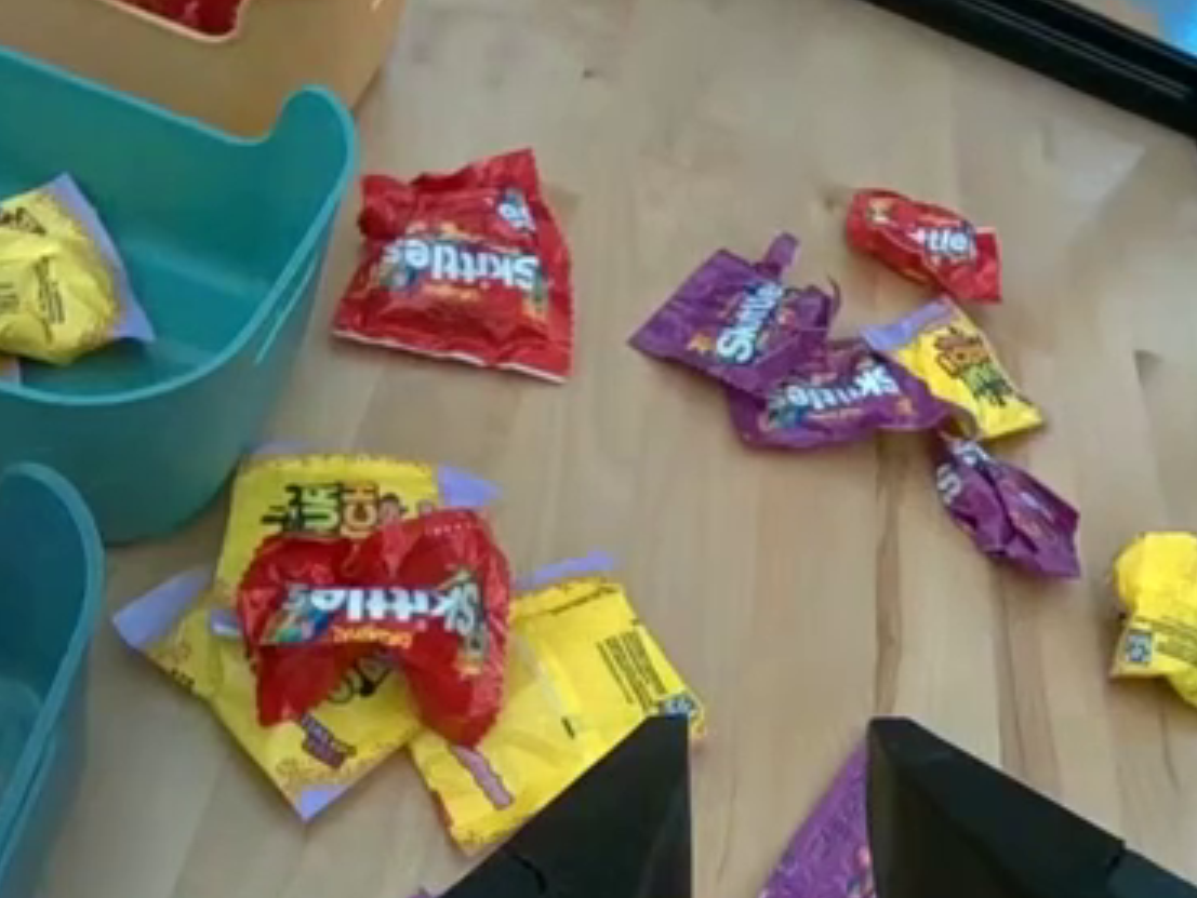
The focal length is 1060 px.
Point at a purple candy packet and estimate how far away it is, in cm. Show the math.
Pixel: (1020, 520)
Edge pixels: (938, 473), (1076, 551)
Apparent span = √((1076 - 938)² + (551 - 473)²) = 159 px
Actual span ≈ 6.1 cm
Depth = focal length · actual span / apparent span = 1060 · 6.1 / 159 = 40.7 cm
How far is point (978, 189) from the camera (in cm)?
56.2
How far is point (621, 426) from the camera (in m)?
0.384
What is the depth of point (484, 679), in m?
0.284
